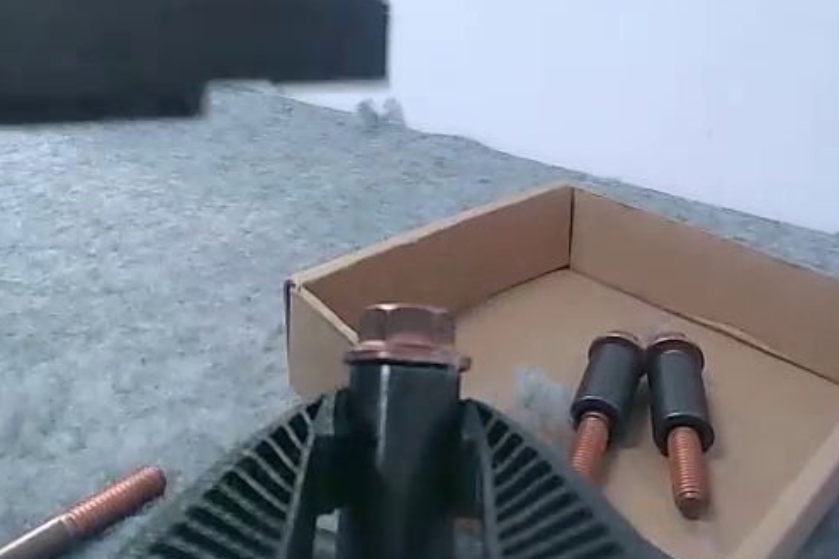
**In a left-right mirrored copy of this photo, which side shows the bolt near (685, 435), left or right?
A: right B: left**
B

**Moving sideways at a steady speed, the cardboard box near (556, 265) would exit the picture slowest by heading which way, left or right?
A: right B: left**
B

